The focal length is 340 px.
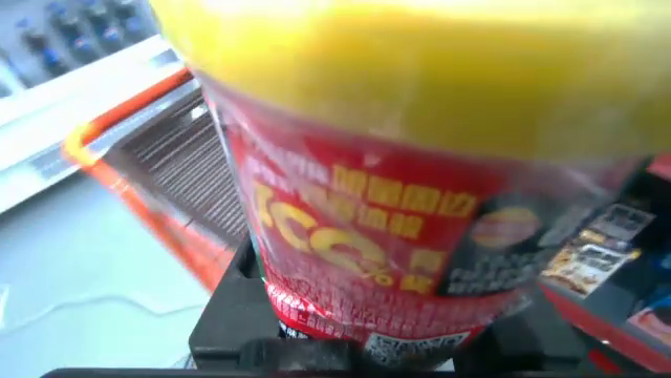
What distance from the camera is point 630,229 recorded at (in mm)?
713

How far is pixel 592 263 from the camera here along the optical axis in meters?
0.681

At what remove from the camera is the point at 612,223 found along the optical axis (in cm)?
72.0

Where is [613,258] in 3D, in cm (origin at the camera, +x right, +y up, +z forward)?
(52.3, -11.9, 65.0)

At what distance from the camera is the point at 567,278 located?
73.8 centimetres

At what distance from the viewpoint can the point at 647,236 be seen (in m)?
0.717

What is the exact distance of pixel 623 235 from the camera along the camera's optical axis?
0.725 meters

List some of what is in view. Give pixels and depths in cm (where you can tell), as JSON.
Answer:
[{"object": "brown perforated plastic cart basket", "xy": [178, 158], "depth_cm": 62.0}, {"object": "red printed label", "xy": [367, 242]}]

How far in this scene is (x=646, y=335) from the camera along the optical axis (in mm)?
707

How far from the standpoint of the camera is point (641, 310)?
2.304 ft
